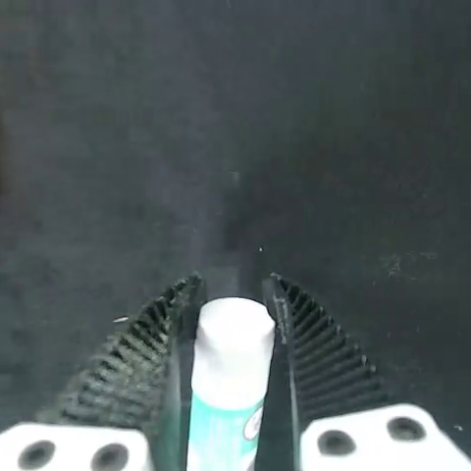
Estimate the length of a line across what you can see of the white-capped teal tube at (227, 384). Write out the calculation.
True size ≈ 2.2 cm
Edge pixels: (191, 382), (267, 388)
Size in pixels = √((267 − 191)² + (388 − 382)²) = 76 px
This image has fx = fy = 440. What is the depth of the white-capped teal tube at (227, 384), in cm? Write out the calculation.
Depth = focal length × true size / size in pixels = 440 × 2.2 / 76 = 12.7 cm
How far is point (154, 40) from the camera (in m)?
0.120
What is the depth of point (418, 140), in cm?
13.2
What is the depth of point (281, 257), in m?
0.140
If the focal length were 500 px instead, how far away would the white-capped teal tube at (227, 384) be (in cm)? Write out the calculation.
Depth = focal length × true size / size in pixels = 500 × 2.2 / 76 = 14.5 cm
